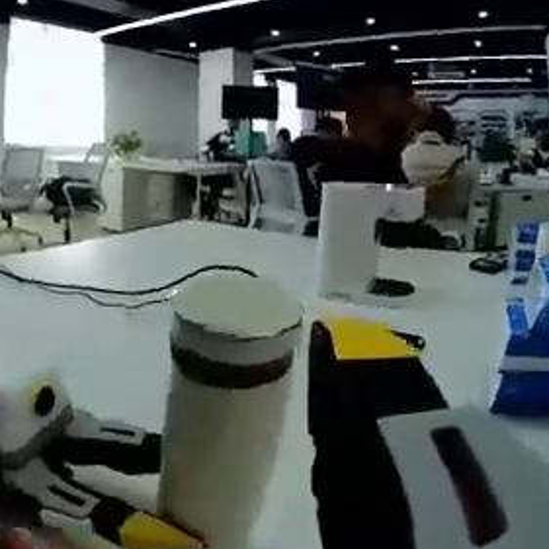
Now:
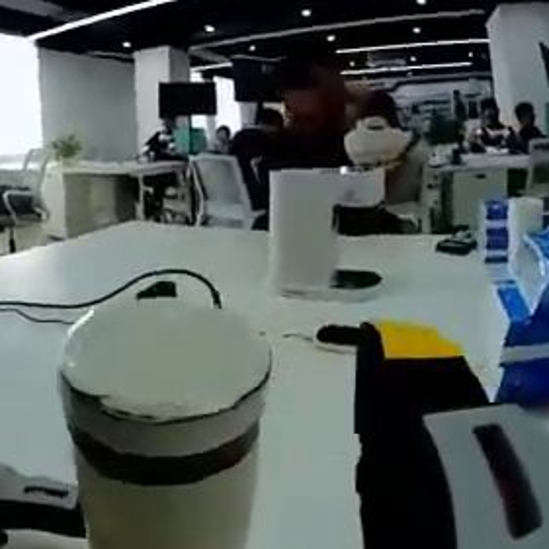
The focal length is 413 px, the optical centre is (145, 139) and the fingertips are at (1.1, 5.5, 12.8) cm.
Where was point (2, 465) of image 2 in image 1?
[83, 411]
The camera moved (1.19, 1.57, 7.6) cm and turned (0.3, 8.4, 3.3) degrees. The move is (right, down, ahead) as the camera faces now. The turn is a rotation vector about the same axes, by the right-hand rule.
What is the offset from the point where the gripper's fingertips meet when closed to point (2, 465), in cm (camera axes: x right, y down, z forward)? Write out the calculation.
Same point in image 1: (83, 411)
Lens distortion: too large to triangulate
Depth ≈ 18.3 cm
Right of the camera ≈ -8.8 cm
Down from the camera ≈ 20.2 cm
Offset = (right, down, depth) − fingertips = (-8.8, 20.2, 18.3) − (1.1, 5.5, 12.8) = (-9.9, 14.7, 5.5) cm
Between the fingers? no
